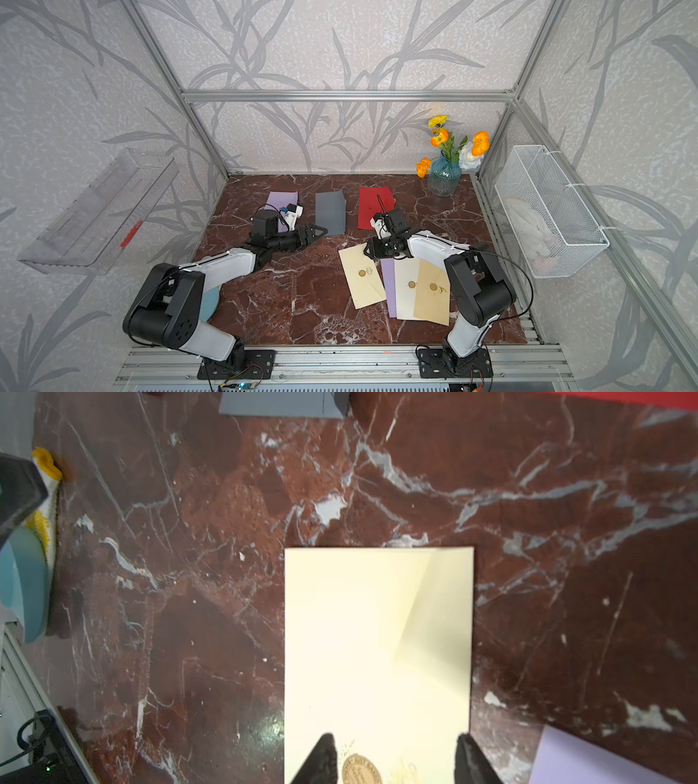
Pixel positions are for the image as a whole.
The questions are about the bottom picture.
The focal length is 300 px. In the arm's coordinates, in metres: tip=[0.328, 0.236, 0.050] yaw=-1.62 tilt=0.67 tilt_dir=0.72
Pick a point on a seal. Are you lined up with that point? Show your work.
Seal: pixel (362, 781)
Going straight down, the gripper lands at: (443, 698)
Error right in the picture: about -0.043 m
Error up in the picture: about -0.048 m
Picture right, in the arm's axes = (cos(yaw), sin(yaw)) = (cos(-1.62), sin(-1.62)) = (-0.049, -0.999)
Picture up, in the arm's axes = (-sin(yaw), cos(yaw)) = (0.999, -0.049)
Move = error right * picture right + error up * picture up = -0.043 * (-0.049, -0.999) + (-0.048) * (0.999, -0.049) = (-0.046, 0.045) m
New position = tip + move = (0.328, 0.236) + (-0.046, 0.045) = (0.282, 0.281) m
Distance to move = sqrt((-0.046)^2 + 0.045^2) = 0.064 m
Lined up (within 0.02 m)? 0.064 >= 0.02, so no
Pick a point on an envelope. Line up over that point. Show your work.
Envelope: pixel (379, 639)
Going straight down, the gripper lands at: (443, 698)
Error right in the picture: about -0.033 m
Error up in the picture: about 0.021 m
Picture right, in the arm's axes = (cos(yaw), sin(yaw)) = (cos(-1.62), sin(-1.62)) = (-0.049, -0.999)
Picture up, in the arm's axes = (-sin(yaw), cos(yaw)) = (0.999, -0.049)
Move = error right * picture right + error up * picture up = -0.033 * (-0.049, -0.999) + 0.021 * (0.999, -0.049) = (0.023, 0.032) m
New position = tip + move = (0.328, 0.236) + (0.023, 0.032) = (0.351, 0.268) m
Distance to move = sqrt(0.023^2 + 0.032^2) = 0.039 m
Lined up to begin with (within 0.02 m)? 0.039 >= 0.02, so no
